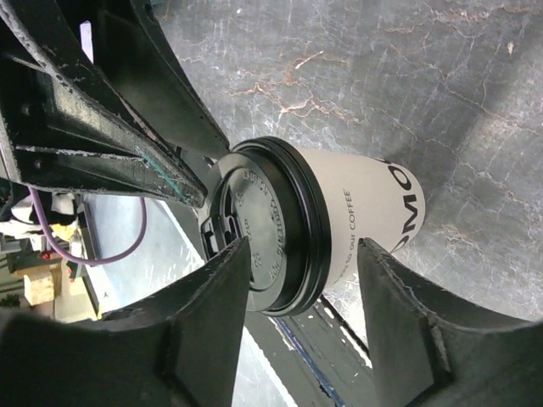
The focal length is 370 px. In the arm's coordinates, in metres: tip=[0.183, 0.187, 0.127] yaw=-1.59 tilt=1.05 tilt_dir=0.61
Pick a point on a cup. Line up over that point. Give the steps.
Cup: at (307, 199)
Going straight down, the gripper lands at: (314, 243)
Offset right in the image ≈ -0.002 m
Offset up in the image ≈ 0.018 m
Image right, in the arm's axes = (cos(yaw), sin(yaw)) = (cos(-1.59), sin(-1.59)) = (-0.019, -1.000)
Image up, in the arm's axes = (-sin(yaw), cos(yaw)) = (1.000, -0.019)
Move = offset right * image right + offset up * image up = -0.002 * (-0.019, -1.000) + 0.018 * (1.000, -0.019) = (0.018, 0.002) m
Goal = tip + move = (0.183, 0.187) + (0.018, 0.002) = (0.201, 0.189) m
Distance to move = sqrt(0.018^2 + 0.002^2) = 0.018 m
Lined up to begin with (within 0.02 m)? 0.018 < 0.02, so yes
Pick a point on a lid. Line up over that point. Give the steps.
Lid: at (265, 205)
Going straight down, the gripper lands at: (314, 243)
Offset right in the image ≈ -0.021 m
Offset up in the image ≈ 0.015 m
Image right, in the arm's axes = (cos(yaw), sin(yaw)) = (cos(-1.59), sin(-1.59)) = (-0.019, -1.000)
Image up, in the arm's axes = (-sin(yaw), cos(yaw)) = (1.000, -0.019)
Move = offset right * image right + offset up * image up = -0.021 * (-0.019, -1.000) + 0.015 * (1.000, -0.019) = (0.015, 0.021) m
Goal = tip + move = (0.183, 0.187) + (0.015, 0.021) = (0.198, 0.208) m
Distance to move = sqrt(0.015^2 + 0.021^2) = 0.026 m
Lined up to begin with (within 0.02 m)? 0.026 >= 0.02, so no
